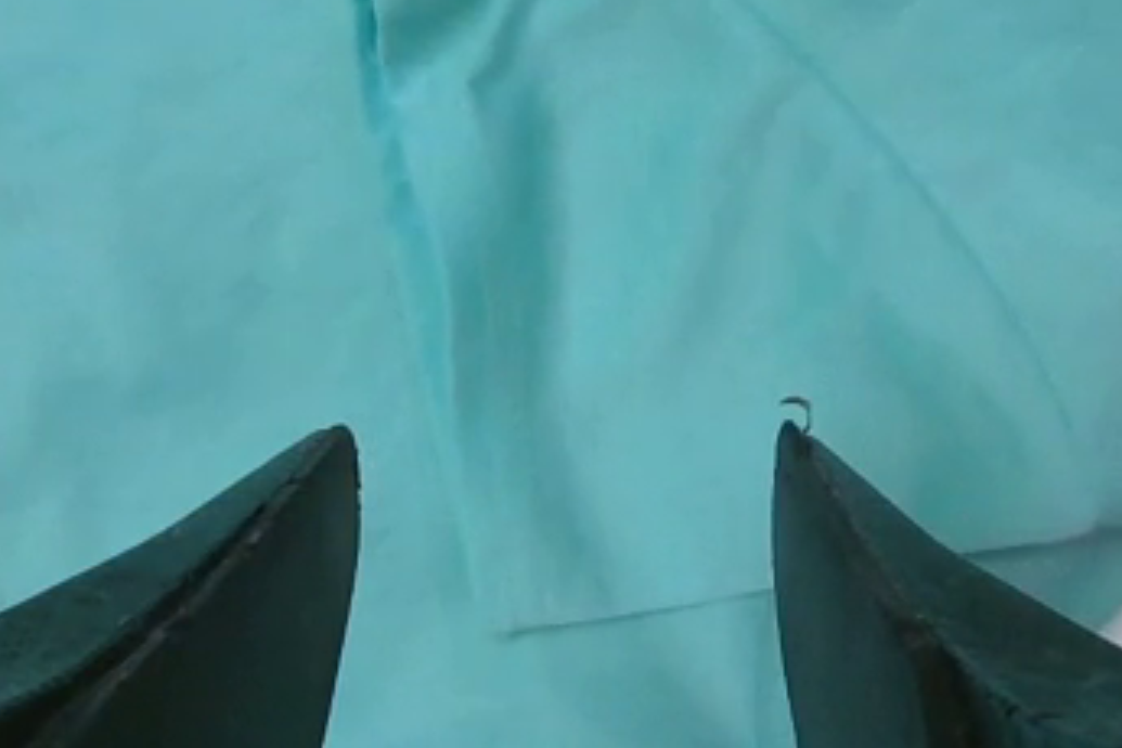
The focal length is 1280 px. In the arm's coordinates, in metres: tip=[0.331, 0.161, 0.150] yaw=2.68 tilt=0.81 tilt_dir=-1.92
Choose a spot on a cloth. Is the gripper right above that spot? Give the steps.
Cloth: at (525, 4)
Spot straight below the gripper: (664, 345)
Offset right in the picture ~ -0.031 m
Offset up in the picture ~ 0.075 m
Picture right, in the arm's axes = (cos(yaw), sin(yaw)) = (cos(2.68), sin(2.68)) = (-0.895, 0.445)
Picture up, in the arm's axes = (-sin(yaw), cos(yaw)) = (-0.445, -0.895)
Move = offset right * picture right + offset up * picture up = -0.031 * (-0.895, 0.445) + 0.075 * (-0.445, -0.895) = (-0.006, -0.081) m
Target = tip + move = (0.331, 0.161) + (-0.006, -0.081) = (0.325, 0.080) m
Distance to move = sqrt((-0.006)**2 + (-0.081)**2) = 0.081 m
Lined up (within 0.02 m)? 0.081 >= 0.02, so no
